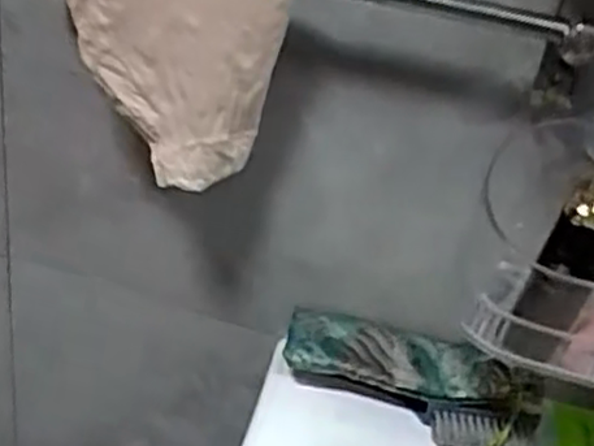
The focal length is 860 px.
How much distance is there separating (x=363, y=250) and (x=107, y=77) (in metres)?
0.274

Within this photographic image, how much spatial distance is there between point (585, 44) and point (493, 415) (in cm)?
32.6

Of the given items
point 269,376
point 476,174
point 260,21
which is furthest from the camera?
point 269,376

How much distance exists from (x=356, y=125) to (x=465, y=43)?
0.113m

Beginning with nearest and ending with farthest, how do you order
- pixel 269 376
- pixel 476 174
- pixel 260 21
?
pixel 260 21
pixel 476 174
pixel 269 376

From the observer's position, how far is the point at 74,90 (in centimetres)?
72.6

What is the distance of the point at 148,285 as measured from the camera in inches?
33.21

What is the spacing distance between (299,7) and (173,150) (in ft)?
0.445

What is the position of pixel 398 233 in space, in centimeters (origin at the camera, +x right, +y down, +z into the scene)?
(8.5, 1.1, 77.5)

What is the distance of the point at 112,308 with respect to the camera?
0.873 meters

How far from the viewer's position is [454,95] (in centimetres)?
70.6

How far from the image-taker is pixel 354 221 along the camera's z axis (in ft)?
2.577

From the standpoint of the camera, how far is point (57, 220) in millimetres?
826

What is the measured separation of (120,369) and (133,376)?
0.63 inches

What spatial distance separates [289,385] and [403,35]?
32.1 cm

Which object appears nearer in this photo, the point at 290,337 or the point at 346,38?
the point at 346,38

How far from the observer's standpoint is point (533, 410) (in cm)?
77.8

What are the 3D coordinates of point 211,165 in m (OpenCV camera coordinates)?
(-0.066, -0.043, 0.669)

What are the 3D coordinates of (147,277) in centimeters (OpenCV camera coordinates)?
(-14.6, 5.3, 84.0)

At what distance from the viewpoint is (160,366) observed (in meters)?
0.903

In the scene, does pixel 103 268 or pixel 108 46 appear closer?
pixel 108 46

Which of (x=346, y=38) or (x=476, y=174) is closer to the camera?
(x=346, y=38)

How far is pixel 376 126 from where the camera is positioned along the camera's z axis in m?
0.734
